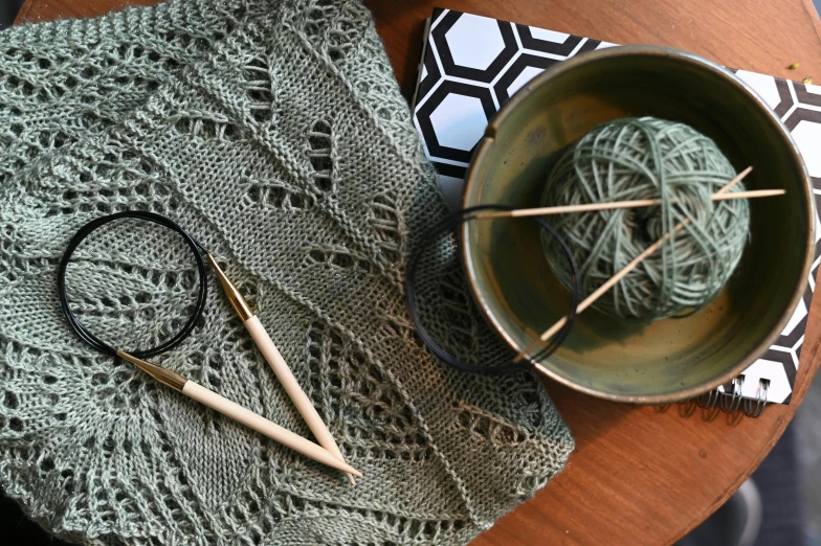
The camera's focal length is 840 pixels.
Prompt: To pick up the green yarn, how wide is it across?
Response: 84 millimetres.

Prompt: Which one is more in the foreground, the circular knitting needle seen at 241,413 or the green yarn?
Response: The green yarn.

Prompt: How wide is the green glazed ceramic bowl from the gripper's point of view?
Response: 158 millimetres.

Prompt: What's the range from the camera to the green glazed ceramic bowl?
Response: 386 millimetres.

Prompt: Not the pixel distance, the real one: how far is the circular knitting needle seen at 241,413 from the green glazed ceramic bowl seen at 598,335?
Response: 172 millimetres.

